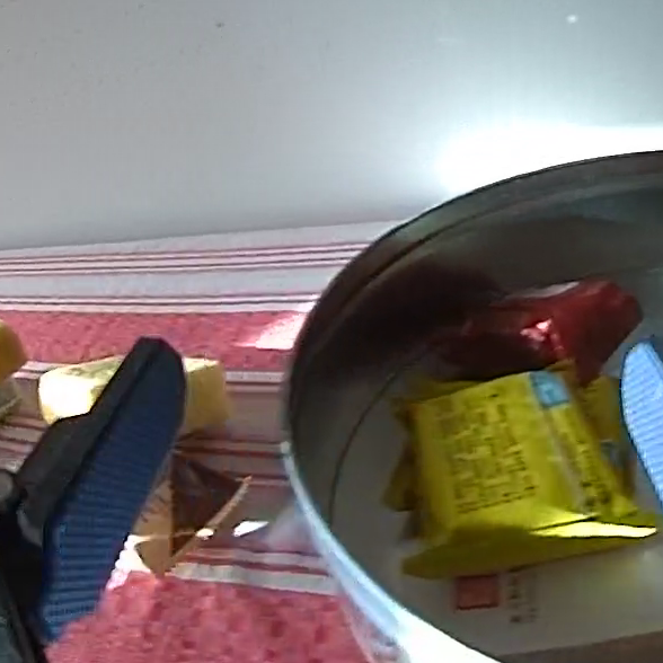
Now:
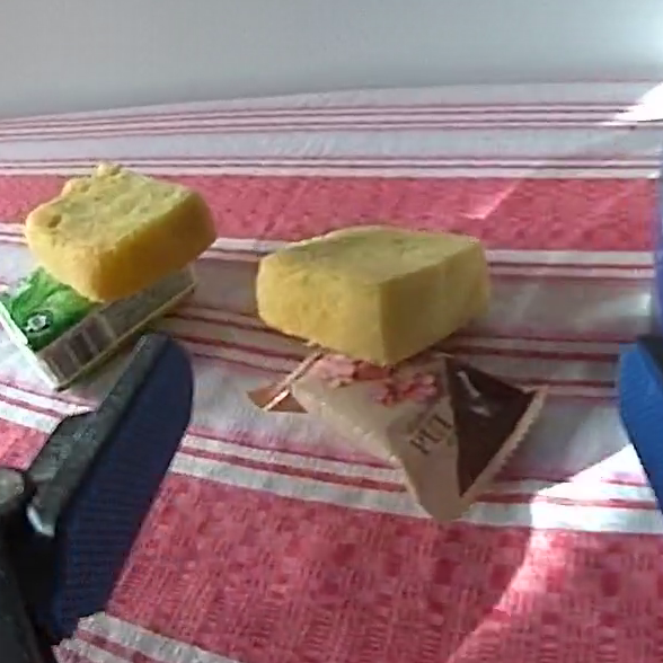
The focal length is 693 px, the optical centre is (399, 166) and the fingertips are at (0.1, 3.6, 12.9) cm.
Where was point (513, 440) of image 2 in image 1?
[219, 517]
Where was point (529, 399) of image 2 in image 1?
[237, 487]
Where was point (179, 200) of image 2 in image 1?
out of view
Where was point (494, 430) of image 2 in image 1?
[204, 508]
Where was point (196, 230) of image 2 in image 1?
[8, 353]
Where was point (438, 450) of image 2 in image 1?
[156, 520]
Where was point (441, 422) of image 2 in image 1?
[161, 500]
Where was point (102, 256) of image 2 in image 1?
out of view
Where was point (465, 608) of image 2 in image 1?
[168, 638]
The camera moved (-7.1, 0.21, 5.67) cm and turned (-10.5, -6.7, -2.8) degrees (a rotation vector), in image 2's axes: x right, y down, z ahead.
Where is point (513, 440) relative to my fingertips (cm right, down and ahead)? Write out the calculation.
Match in image 1: (219, 517)
Lens distortion: too large to triangulate
Estimated depth ≈ 17.5 cm
Right of the camera ≈ 3.1 cm
Down from the camera ≈ 7.4 cm
From the fingertips = (right, down, depth) − fingertips = (3.1, 7.4, 17.5) − (0.1, 3.6, 12.9) = (3.0, 3.8, 4.6) cm
Would closing now pinch that exact spot? no
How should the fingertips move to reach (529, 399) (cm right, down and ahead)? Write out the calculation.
Match in image 1: (237, 487)
Lens distortion: too large to triangulate
Estimated depth ≈ 18.7 cm
Right of the camera ≈ 3.7 cm
Down from the camera ≈ 6.6 cm
From the fingertips = (right, down, depth) − fingertips = (3.7, 6.6, 18.7) − (0.1, 3.6, 12.9) = (3.6, 3.0, 5.8) cm
Would closing now pinch that exact spot? no
